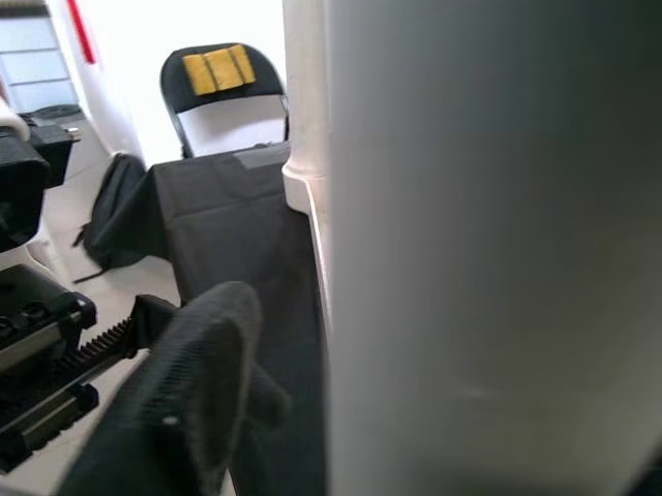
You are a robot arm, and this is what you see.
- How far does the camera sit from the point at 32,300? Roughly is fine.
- About 15 cm.
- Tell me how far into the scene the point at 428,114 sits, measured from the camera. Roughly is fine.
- 9 cm.
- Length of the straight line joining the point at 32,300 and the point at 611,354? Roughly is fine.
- It comes to 18 cm.
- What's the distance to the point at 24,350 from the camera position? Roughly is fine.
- About 14 cm from the camera.
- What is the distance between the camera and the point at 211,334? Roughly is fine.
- Close to 7 cm.
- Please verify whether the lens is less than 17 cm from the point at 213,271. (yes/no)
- No.
